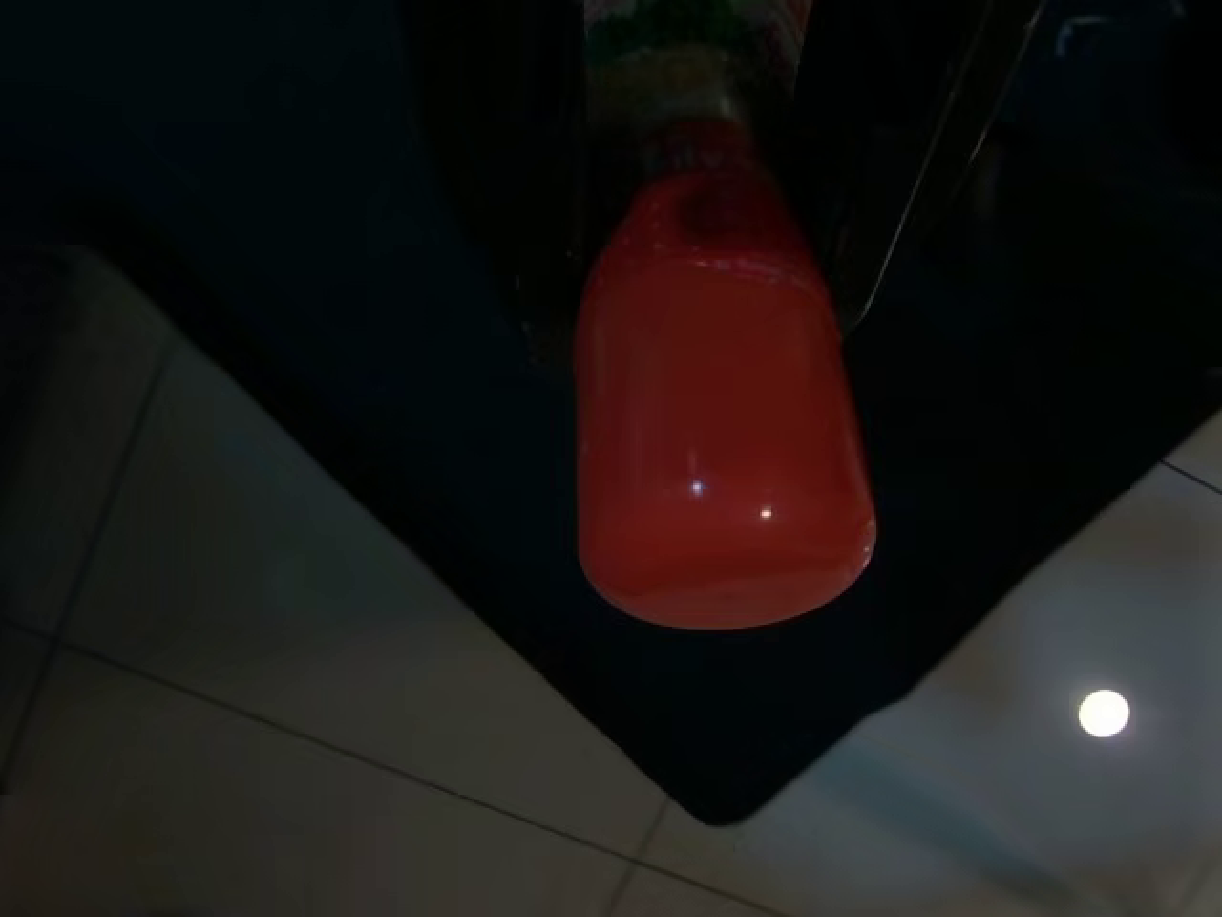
- How broad is the red-orange bottle?
- 0.9 inches
- So how long's the red-orange bottle?
- 2.0 inches
